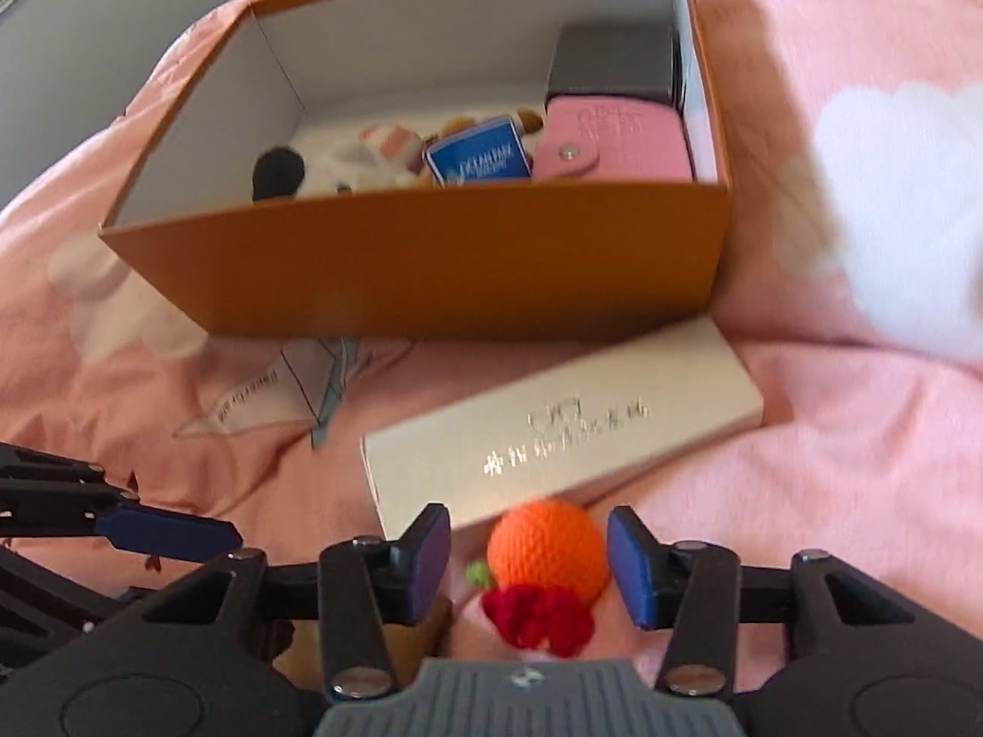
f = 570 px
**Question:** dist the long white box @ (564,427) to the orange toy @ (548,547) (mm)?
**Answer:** about 52 mm

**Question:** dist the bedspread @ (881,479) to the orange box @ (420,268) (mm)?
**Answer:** about 192 mm

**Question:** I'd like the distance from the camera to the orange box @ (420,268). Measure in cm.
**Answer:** about 23.4 cm

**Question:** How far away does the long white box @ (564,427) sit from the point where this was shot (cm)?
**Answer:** about 21.5 cm

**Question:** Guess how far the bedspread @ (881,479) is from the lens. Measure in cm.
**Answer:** about 14.4 cm

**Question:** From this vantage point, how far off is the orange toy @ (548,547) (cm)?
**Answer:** about 18.0 cm

